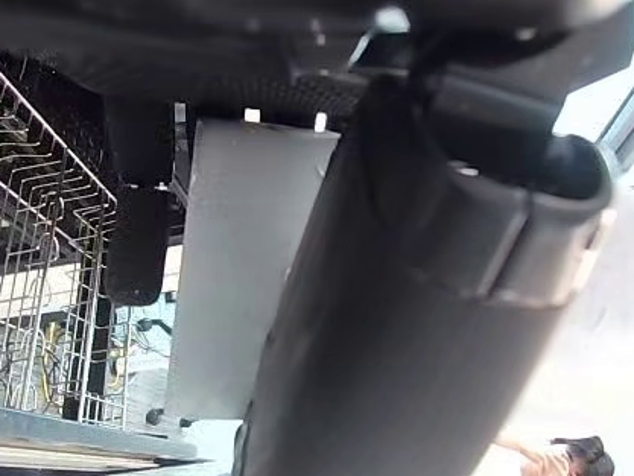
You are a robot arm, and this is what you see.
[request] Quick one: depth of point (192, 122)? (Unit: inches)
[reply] Approx. 4.4 in
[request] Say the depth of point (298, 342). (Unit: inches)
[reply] Approx. 2.6 in
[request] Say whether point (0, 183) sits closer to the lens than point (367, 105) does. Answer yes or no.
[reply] No
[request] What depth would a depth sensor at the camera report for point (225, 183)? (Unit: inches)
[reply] Approx. 4.2 in
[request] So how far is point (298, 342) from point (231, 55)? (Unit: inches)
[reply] Approx. 1.6 in
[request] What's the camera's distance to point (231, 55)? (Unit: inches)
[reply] Approx. 2.1 in
